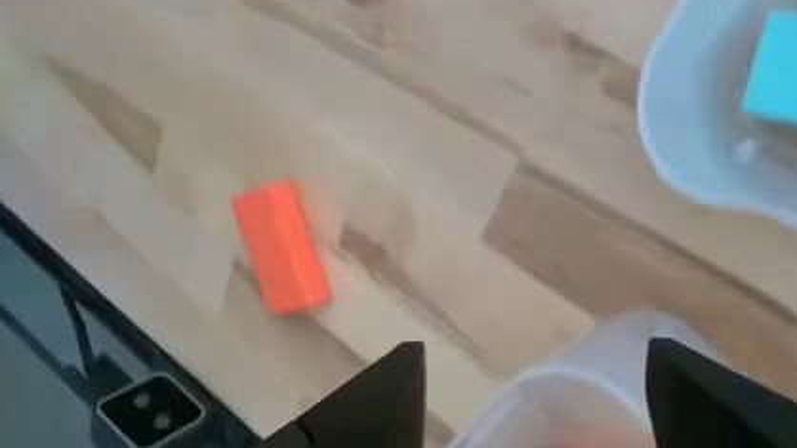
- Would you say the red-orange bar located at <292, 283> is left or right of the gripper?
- left
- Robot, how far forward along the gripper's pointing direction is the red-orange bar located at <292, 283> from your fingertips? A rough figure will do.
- approximately 17 centimeters
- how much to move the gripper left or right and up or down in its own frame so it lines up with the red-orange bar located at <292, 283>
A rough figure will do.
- left by 10 centimeters, then down by 6 centimeters
